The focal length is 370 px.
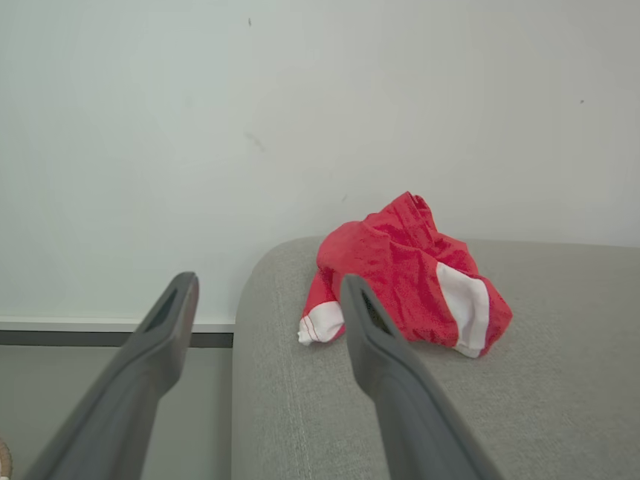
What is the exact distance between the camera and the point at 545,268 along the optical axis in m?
0.447

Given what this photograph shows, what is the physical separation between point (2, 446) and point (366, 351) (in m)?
0.497

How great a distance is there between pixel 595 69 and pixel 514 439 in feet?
2.054

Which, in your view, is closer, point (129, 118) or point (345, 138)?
point (129, 118)

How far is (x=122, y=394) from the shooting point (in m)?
0.064

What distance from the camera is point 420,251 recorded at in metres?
0.318

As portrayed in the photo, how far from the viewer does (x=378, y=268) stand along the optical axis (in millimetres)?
320

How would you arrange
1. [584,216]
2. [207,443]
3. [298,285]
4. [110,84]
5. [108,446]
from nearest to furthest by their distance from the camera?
[108,446]
[298,285]
[110,84]
[207,443]
[584,216]

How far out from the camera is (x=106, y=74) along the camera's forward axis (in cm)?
48.7

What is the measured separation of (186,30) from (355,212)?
37.9cm

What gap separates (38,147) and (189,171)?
229 mm

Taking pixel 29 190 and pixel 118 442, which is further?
pixel 29 190

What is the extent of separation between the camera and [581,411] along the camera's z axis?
0.855 feet

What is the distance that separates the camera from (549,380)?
285 millimetres

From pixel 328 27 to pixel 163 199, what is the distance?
357 mm

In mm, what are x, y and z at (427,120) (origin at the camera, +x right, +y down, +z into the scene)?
(166, -188, 610)

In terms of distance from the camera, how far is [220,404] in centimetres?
62.3

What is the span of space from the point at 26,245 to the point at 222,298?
35.5 cm

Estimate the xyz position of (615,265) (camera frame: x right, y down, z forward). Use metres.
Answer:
(0.357, 0.031, 0.472)

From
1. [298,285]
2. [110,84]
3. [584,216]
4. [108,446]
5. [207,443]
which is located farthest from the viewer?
[584,216]

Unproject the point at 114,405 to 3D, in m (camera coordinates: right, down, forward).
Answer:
(-0.038, 0.030, 0.061)

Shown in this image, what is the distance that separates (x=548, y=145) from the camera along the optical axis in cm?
66.6

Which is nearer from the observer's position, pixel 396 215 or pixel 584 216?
pixel 396 215
